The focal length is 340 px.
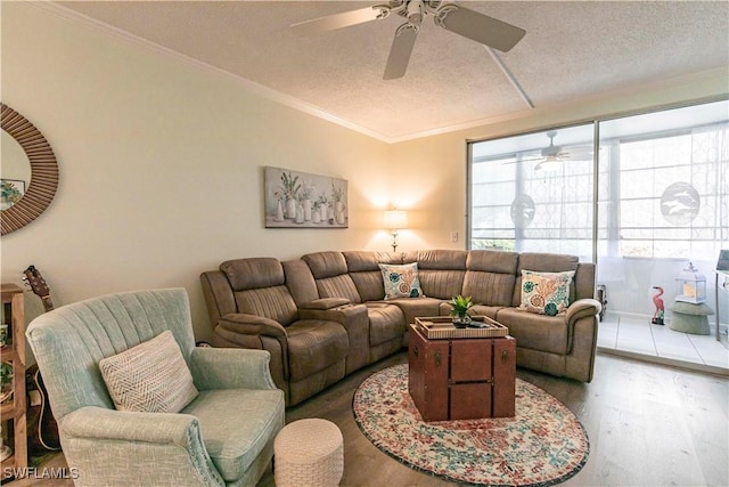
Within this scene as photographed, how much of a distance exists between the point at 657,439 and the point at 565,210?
7.98 feet

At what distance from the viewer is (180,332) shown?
6.15 feet

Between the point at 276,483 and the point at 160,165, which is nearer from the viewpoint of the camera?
the point at 276,483

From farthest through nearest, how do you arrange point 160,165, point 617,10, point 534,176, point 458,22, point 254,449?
point 534,176
point 160,165
point 617,10
point 458,22
point 254,449

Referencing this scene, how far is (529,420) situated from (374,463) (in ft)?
3.61

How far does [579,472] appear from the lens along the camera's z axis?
1.73 metres

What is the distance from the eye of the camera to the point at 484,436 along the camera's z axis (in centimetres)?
205

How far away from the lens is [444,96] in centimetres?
348

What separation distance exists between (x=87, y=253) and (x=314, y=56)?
2119 mm

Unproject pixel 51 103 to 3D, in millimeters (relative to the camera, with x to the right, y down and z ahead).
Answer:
(-1907, -854, 2074)

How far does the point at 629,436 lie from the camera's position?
2.04 m

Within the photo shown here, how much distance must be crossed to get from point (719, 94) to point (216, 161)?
4.43 m

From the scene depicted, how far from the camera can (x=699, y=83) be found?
3.06 metres

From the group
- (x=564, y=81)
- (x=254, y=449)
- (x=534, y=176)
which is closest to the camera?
(x=254, y=449)

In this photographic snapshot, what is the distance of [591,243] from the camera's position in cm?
368

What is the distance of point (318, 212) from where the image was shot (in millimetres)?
3887

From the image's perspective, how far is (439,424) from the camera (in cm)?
217

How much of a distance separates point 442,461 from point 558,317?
5.91 feet

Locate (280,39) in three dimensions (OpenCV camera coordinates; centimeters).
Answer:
(-59, -144, 240)

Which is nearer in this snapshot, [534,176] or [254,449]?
[254,449]

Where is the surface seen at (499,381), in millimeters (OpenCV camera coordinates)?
(884, 902, 2227)

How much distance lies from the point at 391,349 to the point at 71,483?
7.88 feet

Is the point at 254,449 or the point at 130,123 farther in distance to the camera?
the point at 130,123
